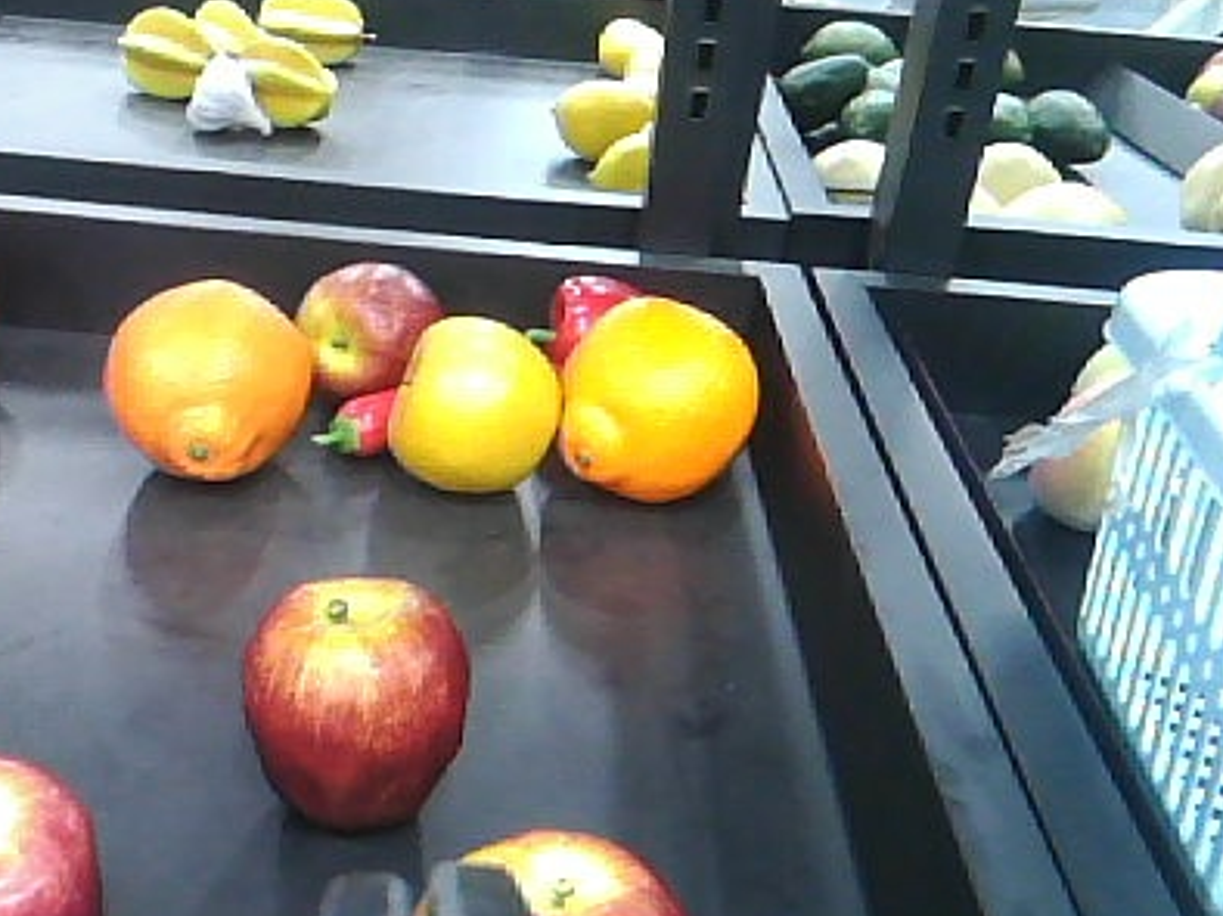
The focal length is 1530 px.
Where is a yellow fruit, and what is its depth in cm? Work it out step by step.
Position in the image: (476, 402)
Edges: (449, 493), (505, 325)
Size in the image = √((505 - 449)² + (493 - 325)²) = 177 px
Actual size ≈ 8.2 cm
Depth = focal length · actual size / size in the image = 1530 · 8.2 / 177 = 70.9 cm
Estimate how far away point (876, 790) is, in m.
0.506
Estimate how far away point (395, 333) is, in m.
0.782
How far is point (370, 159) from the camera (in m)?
1.244
